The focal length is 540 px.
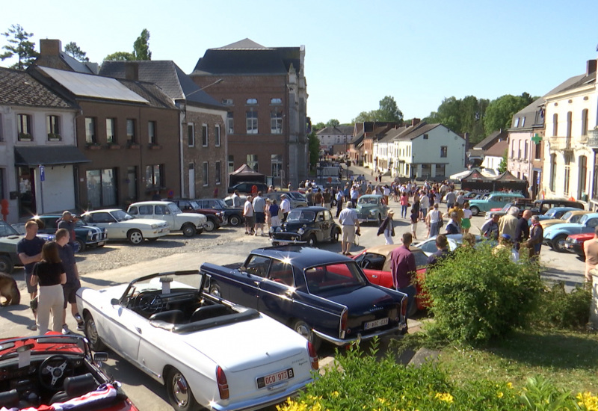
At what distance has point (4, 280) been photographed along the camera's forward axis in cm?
1105

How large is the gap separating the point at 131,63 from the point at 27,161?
1607cm

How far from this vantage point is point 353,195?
1199 inches

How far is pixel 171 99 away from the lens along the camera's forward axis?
3694 cm

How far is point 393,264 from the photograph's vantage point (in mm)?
9633

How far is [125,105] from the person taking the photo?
3073cm

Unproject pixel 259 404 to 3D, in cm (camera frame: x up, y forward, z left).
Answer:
(-215, 581, 43)

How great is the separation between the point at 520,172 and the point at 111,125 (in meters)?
41.3

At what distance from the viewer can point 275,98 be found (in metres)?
58.2

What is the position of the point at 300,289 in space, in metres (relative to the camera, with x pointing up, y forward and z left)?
(-1.32, 8.48, -0.03)

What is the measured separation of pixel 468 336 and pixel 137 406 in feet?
14.4

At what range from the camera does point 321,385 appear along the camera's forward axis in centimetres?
402

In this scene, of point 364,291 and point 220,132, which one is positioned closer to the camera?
point 364,291

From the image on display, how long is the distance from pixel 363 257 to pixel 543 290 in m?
4.39

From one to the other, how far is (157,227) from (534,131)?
137 feet

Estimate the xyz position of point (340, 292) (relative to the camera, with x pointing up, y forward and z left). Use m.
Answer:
(-1.39, 8.59, -0.66)

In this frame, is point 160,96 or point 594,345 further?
point 160,96

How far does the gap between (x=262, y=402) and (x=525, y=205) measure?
2875cm

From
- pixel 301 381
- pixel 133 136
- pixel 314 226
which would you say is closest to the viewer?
pixel 301 381

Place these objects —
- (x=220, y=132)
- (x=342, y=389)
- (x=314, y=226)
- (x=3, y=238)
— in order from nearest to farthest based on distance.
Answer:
(x=342, y=389) → (x=3, y=238) → (x=314, y=226) → (x=220, y=132)

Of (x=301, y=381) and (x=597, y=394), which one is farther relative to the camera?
(x=301, y=381)

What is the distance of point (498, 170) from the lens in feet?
246

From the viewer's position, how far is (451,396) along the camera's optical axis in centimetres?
387
